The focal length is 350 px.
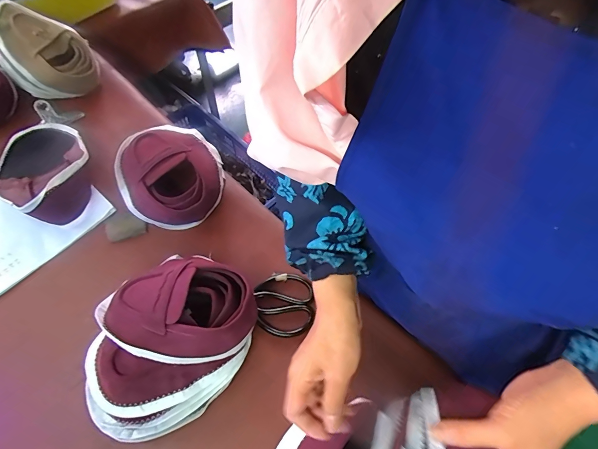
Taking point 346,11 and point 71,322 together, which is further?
point 71,322

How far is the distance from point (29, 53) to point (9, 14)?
0.110 meters

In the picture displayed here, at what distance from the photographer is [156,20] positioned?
3.694ft

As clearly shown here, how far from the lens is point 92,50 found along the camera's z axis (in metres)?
0.857

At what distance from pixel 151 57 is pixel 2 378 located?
0.967 m

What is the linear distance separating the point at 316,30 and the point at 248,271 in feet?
1.498

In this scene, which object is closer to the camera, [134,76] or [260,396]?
[260,396]

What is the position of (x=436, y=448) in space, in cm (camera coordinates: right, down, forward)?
(13.3, 21.8, 33.5)

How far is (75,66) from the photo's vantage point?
0.781 meters

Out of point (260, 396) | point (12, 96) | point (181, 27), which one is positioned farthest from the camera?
point (181, 27)

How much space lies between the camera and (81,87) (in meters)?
0.812

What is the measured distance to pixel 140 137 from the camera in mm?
662

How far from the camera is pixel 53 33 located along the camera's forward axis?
79.2 cm

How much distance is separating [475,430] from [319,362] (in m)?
0.159

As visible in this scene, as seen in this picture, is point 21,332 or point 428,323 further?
point 21,332

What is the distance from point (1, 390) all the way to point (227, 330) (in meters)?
0.393

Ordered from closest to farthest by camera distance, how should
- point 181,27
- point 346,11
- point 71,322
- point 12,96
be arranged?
point 346,11, point 71,322, point 12,96, point 181,27

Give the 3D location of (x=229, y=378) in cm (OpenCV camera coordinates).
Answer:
(-9.8, 21.7, 48.7)

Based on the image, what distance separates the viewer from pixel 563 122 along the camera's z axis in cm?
15.4

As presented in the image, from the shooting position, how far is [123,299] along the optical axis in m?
0.500

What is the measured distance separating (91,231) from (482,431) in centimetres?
66.3

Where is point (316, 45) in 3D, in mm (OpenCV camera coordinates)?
(9, -92, 177)

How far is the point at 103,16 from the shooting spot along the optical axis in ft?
3.381
